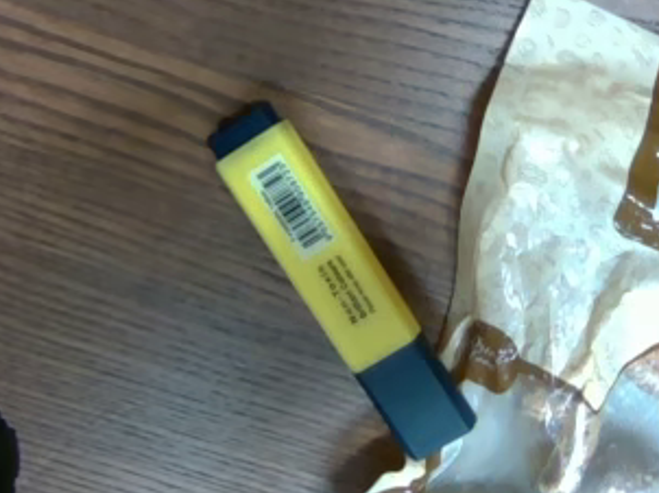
Prompt: Confirm or deny: the yellow highlighter is wider than 5 centimetres.
1. Yes
2. No
Response: 2

Prompt: Can u tell how long the yellow highlighter is
1. 21 centimetres
2. 3 centimetres
3. 12 centimetres
4. 6 centimetres
Response: 3

